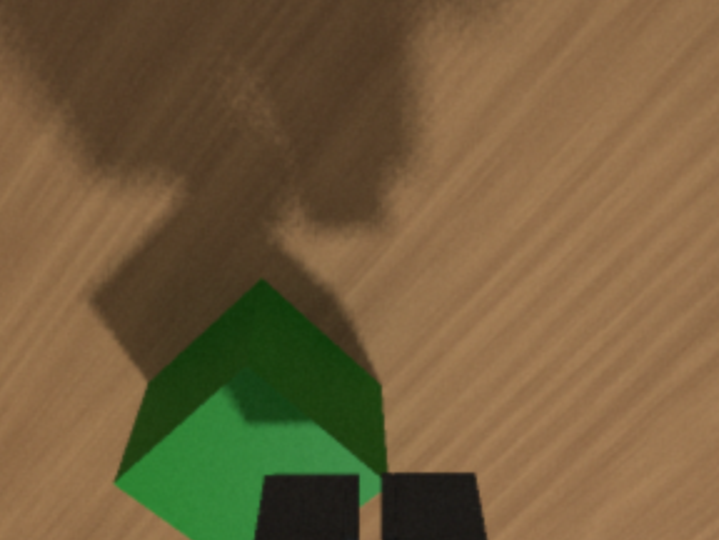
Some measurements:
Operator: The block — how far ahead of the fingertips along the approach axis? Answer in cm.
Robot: 1.5 cm.
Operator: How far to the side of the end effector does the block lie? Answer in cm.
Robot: Left 2.0 cm.
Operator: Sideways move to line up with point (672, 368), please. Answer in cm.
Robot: Right 6.5 cm.
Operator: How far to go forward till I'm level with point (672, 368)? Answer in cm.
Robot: 5.2 cm.
